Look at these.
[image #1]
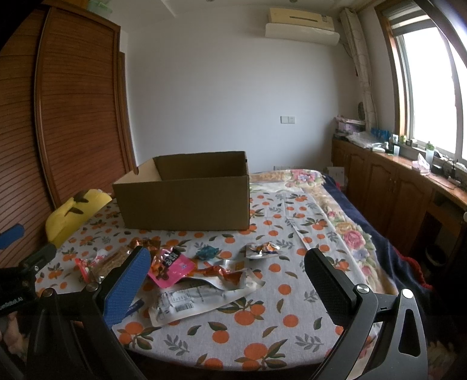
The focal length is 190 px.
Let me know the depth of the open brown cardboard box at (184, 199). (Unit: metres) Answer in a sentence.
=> That's 0.363 m.
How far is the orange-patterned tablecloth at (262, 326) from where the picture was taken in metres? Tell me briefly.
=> Somewhere near 0.188 m.
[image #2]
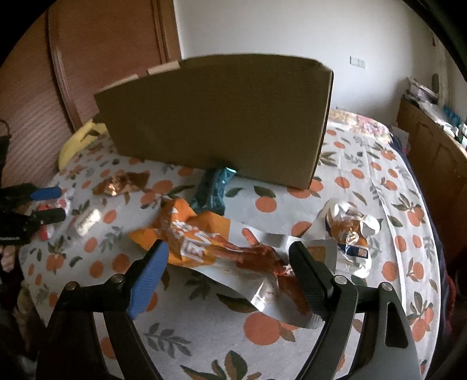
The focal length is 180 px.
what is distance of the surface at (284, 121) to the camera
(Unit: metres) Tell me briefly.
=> Close to 0.134 m.
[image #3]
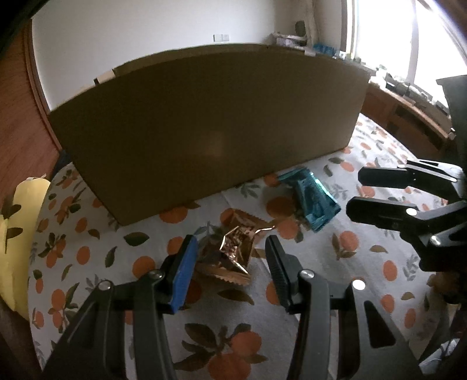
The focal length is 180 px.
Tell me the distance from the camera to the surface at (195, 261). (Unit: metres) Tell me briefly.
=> 0.111 m from the camera.
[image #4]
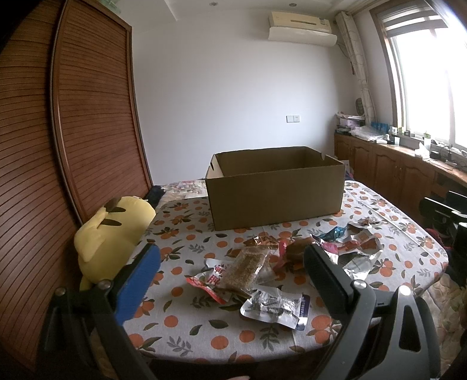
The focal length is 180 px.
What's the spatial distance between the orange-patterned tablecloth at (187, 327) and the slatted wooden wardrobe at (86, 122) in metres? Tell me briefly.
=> Estimated: 0.879 m.
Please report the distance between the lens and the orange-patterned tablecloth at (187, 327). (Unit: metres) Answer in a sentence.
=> Its depth is about 0.185 m.
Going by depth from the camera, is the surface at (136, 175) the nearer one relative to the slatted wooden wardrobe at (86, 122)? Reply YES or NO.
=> NO
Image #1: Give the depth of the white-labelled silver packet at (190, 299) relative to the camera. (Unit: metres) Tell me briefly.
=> Somewhere near 0.219 m.
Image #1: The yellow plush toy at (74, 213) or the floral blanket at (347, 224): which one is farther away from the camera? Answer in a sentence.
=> It would be the floral blanket.
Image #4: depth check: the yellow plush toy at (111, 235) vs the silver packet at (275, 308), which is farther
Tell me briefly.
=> the yellow plush toy
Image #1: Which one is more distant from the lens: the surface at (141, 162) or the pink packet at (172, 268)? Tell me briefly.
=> The surface at (141, 162), by depth.
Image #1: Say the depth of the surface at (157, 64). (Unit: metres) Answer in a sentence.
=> The camera is 1.762 m from the surface at (157, 64).
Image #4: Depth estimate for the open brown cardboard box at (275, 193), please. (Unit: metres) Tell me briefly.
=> Estimated at 0.362 m.
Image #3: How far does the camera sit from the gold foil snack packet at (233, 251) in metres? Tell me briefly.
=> 0.114 m.
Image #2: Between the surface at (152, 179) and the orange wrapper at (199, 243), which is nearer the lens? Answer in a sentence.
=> It looks like the orange wrapper at (199, 243) is nearer.
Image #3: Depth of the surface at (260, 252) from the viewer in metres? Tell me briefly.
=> Roughly 0.132 m from the viewpoint.
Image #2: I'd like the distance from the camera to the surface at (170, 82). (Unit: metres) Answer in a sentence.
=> That's 0.141 m.
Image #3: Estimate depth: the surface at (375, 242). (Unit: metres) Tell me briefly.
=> About 0.127 m from the camera.
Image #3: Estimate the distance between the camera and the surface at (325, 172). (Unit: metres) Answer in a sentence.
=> It's 0.188 m away.
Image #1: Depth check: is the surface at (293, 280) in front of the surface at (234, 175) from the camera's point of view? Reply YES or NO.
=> YES
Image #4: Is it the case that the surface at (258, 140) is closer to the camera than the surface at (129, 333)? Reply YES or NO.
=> NO
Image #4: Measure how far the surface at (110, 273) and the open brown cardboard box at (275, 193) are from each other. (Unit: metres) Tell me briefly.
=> Approximately 0.531 m.
